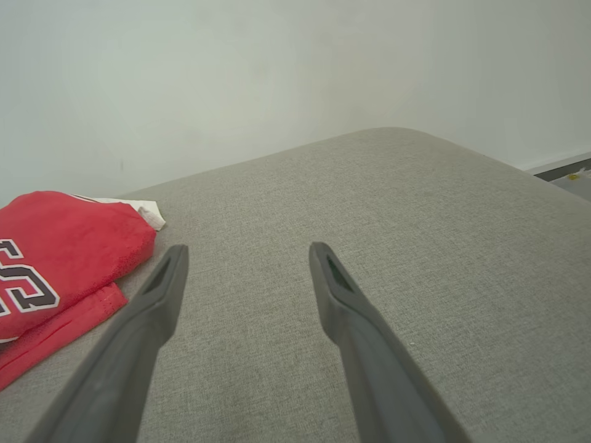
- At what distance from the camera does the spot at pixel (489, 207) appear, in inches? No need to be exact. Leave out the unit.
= 11
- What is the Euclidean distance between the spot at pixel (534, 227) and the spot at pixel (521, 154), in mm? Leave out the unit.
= 693
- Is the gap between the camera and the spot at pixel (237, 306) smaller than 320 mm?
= yes
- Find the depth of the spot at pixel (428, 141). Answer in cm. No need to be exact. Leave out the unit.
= 44
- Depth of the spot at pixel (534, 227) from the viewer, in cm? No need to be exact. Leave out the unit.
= 25
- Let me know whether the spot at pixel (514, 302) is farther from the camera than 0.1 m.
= yes
